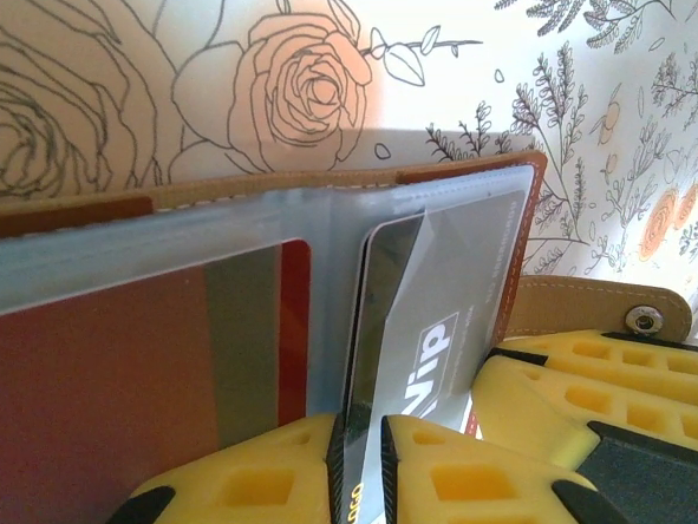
Is point (504, 41) less than 5 centimeters out from the lens? Answer: No
Tell me how far into the scene point (267, 323) sits, measured from the camera. Answer: Its depth is about 7.2 centimeters.
Which is farther from the spot the photo was taken from, point (444, 315) or point (236, 346)? Answer: My answer is point (444, 315).
